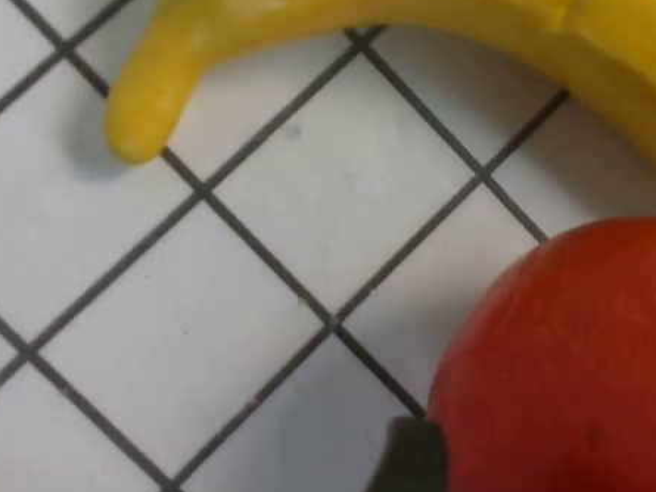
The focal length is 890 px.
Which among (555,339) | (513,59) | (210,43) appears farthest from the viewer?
(513,59)

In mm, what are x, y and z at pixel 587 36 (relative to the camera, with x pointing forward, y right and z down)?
(169, 49, -39)

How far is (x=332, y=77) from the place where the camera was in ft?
0.641

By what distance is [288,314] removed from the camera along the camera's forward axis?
18.9 cm

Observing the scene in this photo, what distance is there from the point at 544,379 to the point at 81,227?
104 millimetres

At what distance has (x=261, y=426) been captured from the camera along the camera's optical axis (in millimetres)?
185

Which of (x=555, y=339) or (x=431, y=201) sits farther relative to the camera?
(x=431, y=201)

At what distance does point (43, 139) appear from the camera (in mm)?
187

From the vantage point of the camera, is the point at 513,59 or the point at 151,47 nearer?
the point at 151,47

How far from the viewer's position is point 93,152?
0.616 feet

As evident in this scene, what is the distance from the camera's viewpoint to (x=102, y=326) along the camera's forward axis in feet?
0.604

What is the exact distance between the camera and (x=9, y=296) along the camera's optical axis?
0.599 feet

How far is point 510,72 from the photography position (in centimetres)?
20.0

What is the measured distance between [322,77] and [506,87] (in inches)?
1.61

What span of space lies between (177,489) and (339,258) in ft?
0.192

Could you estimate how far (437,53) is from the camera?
199 millimetres

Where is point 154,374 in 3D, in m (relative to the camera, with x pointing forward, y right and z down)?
(0.184, -0.036, 0.026)

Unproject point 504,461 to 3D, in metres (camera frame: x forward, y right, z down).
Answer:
(0.123, 0.025, 0.030)

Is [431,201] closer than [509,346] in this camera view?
No

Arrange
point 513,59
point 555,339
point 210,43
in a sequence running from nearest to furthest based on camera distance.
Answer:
point 555,339 < point 210,43 < point 513,59

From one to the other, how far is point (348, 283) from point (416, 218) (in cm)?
2.1

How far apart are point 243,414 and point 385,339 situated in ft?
0.111

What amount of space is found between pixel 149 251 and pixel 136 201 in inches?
0.42
